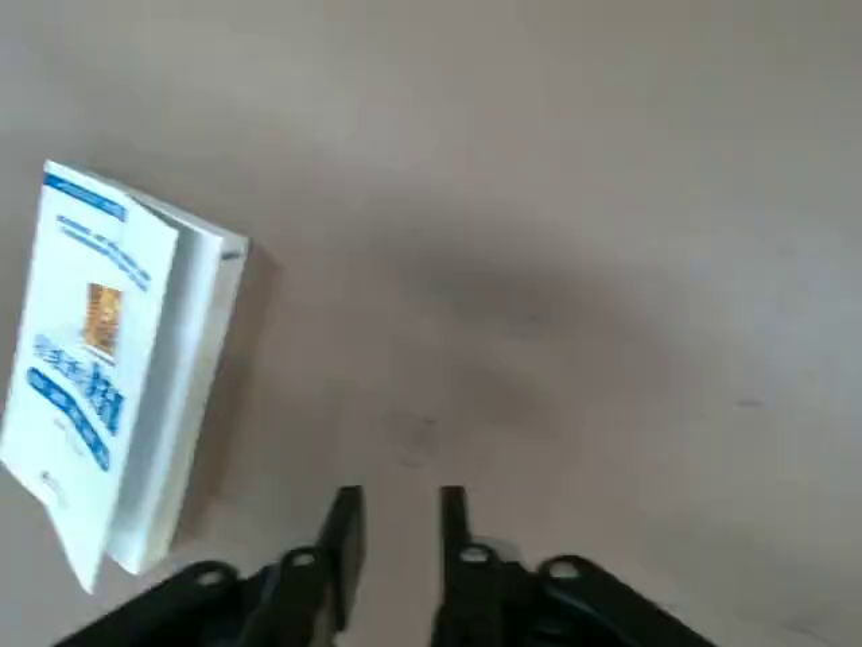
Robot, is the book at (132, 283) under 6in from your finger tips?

nope

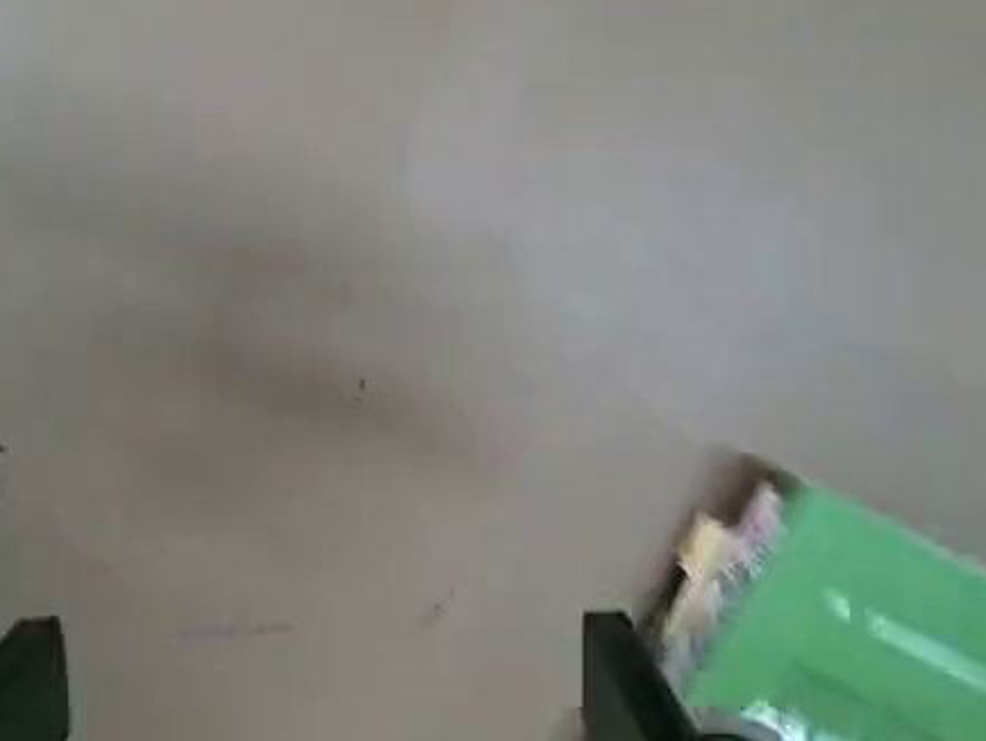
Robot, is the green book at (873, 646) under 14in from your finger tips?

yep

